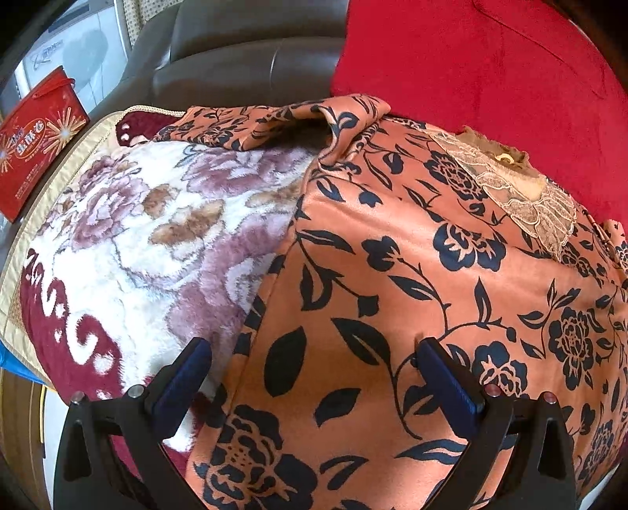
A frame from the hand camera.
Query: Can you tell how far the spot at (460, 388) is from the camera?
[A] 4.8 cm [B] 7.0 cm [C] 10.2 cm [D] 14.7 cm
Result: B
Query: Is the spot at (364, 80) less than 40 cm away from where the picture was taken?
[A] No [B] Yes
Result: B
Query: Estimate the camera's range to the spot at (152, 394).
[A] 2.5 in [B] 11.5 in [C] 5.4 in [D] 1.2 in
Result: A
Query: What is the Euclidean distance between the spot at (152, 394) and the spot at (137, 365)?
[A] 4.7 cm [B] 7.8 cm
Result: A
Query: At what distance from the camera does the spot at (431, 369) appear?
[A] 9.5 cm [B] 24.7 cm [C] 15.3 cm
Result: A
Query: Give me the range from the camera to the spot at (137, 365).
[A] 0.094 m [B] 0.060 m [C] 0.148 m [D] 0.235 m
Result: A
